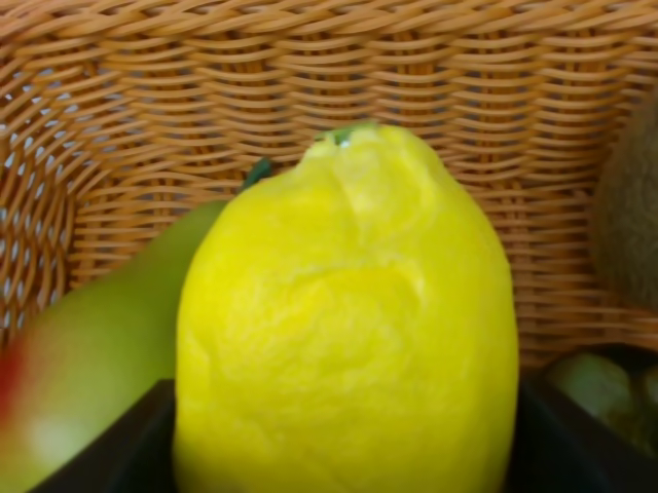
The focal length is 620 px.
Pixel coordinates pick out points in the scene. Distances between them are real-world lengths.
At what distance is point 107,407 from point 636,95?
0.628 ft

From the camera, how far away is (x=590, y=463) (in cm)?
9.3

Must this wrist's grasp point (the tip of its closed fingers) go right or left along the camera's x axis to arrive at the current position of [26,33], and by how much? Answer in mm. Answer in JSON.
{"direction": "left", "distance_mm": 100}

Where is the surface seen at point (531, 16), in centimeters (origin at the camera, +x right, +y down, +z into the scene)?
(6.2, -7.2, 19.3)

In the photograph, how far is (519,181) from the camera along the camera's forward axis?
24.3cm

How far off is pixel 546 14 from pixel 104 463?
17.5cm

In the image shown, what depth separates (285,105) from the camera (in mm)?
223

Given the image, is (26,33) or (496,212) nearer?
(26,33)

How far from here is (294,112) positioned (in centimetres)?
22.5

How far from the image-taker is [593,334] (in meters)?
0.224

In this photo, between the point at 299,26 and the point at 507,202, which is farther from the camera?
the point at 507,202

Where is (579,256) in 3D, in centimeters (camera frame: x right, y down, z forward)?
(9.4, 0.3, 23.6)

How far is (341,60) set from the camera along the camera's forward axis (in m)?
0.207

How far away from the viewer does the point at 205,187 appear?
247 mm

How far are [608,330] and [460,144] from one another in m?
0.086

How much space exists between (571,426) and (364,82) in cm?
14.6

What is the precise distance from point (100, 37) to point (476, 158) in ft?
0.458

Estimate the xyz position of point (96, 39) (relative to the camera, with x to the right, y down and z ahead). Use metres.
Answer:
(-0.075, -0.068, 0.202)

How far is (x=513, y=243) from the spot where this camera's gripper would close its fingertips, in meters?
0.138

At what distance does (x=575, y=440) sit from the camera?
0.097 m

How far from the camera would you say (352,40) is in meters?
0.201

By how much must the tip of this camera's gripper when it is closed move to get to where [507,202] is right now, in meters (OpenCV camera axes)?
(0.064, -0.049, 0.121)

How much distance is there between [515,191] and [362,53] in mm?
82
